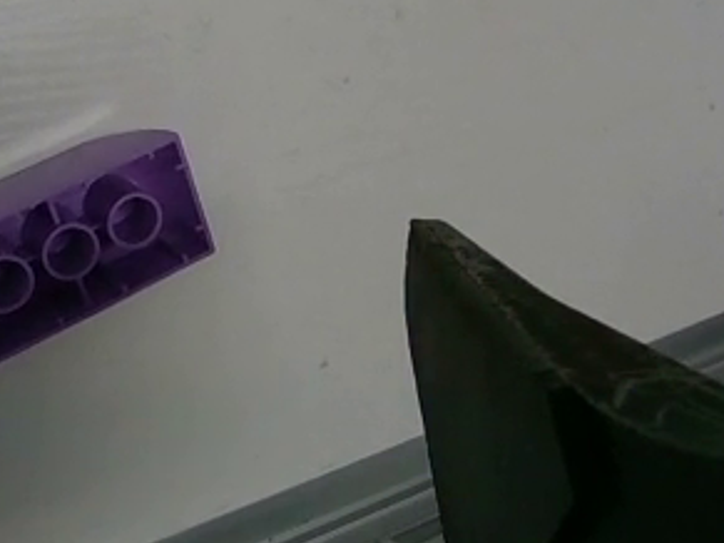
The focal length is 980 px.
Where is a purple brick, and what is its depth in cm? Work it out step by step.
Position in the image: (98, 220)
Edge pixels: (31, 168), (98, 312)
Span in pixels = sqrt((98 - 31)**2 + (312 - 168)**2) = 159 px
True span ~ 3.6 cm
Depth = focal length * true span / span in pixels = 980 * 3.6 / 159 = 22.2 cm
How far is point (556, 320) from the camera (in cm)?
10.0
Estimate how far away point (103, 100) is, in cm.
23.4
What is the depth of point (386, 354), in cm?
29.2
